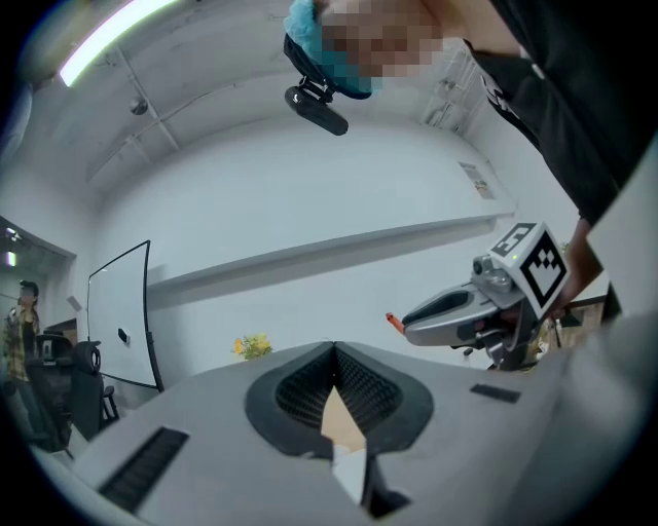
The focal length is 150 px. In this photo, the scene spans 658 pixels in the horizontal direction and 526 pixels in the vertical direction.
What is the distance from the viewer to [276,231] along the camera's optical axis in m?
0.877

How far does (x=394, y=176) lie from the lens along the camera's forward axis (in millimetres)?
1083

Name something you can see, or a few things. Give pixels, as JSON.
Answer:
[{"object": "shrimp", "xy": [392, 321]}]

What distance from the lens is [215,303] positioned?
2.867 feet

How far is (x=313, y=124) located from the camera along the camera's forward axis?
1200 millimetres

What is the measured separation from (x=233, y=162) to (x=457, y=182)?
80.62 inches

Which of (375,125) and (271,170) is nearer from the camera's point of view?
(271,170)

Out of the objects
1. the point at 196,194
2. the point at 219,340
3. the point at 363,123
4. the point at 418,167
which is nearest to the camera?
the point at 219,340

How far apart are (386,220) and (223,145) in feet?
5.223

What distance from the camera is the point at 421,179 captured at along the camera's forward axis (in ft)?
3.652

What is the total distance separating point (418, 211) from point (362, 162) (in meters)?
0.578

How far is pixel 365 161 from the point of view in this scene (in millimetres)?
1095

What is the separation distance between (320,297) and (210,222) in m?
0.884

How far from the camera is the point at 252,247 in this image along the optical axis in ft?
2.763

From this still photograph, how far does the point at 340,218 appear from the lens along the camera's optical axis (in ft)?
3.056

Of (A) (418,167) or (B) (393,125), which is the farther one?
(B) (393,125)

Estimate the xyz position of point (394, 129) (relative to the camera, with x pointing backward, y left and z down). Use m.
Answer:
(-1.311, -0.695, -1.468)

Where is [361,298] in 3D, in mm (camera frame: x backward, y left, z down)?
(-950, -193, 218)
